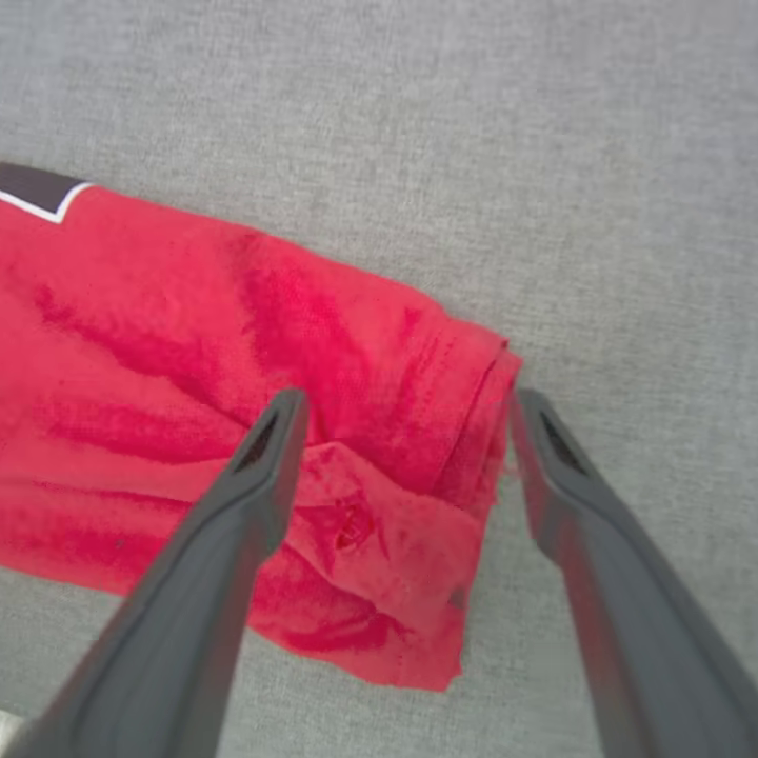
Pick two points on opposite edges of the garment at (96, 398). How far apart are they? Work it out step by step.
Actual size ≈ 12.8 cm
Edge pixels: (45, 576), (152, 203)
Size in pixels = √((152 − 45)² + (576 − 203)²) = 388 px
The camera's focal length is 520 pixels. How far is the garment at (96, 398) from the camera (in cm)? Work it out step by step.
Depth = focal length × actual size ÷ size in pixels = 520 × 12.8 ÷ 388 = 17.2 cm
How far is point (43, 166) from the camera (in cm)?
18.4
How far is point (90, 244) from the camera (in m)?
0.166
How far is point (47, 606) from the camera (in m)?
0.177
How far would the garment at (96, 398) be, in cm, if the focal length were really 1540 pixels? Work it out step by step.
Depth = focal length × actual size ÷ size in pixels = 1540 × 12.8 ÷ 388 = 50.8 cm
